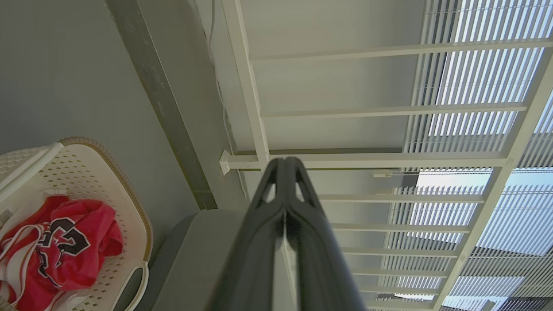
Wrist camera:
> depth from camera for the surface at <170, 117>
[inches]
about 31.5 in
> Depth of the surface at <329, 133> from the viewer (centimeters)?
about 119.5 cm
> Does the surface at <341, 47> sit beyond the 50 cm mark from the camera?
yes
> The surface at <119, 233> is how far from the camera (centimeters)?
about 52.1 cm
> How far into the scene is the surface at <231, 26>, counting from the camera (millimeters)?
about 747 mm
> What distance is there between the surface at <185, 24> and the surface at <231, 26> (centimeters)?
about 17.7 cm
